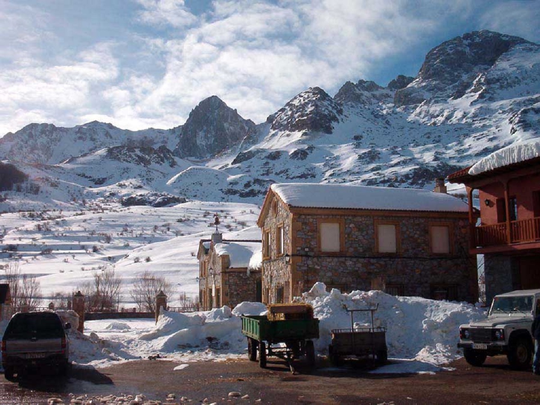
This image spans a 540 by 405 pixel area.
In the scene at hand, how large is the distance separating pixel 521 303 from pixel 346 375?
506cm

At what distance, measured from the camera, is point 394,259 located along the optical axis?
88.7ft

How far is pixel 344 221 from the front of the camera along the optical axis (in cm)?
2662

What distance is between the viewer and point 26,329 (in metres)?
15.4

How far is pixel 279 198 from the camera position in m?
27.9

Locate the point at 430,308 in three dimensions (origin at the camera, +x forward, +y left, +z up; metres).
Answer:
(19.03, -5.20, -3.42)

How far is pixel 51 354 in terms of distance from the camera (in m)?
14.8

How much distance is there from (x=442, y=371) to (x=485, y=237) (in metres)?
10.3

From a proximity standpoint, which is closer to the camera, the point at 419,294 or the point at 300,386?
the point at 300,386

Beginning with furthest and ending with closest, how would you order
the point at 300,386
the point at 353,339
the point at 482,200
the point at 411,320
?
the point at 482,200 > the point at 411,320 > the point at 353,339 > the point at 300,386

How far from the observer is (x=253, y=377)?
14.2 metres

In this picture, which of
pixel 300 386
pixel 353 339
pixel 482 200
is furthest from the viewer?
pixel 482 200

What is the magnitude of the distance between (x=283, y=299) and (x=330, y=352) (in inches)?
431

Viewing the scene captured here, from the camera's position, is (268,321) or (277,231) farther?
(277,231)

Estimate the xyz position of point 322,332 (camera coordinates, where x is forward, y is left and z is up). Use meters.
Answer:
(18.08, -1.62, -3.98)

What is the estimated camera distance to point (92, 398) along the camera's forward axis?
11695mm

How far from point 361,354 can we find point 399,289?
12.0m

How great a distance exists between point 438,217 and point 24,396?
20.9 m

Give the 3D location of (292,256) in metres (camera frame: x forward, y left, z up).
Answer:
(25.70, -0.99, -2.35)

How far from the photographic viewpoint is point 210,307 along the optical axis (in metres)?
40.2

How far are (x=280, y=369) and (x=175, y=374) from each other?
276cm

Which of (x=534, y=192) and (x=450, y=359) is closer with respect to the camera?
(x=450, y=359)

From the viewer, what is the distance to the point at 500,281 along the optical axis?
909 inches
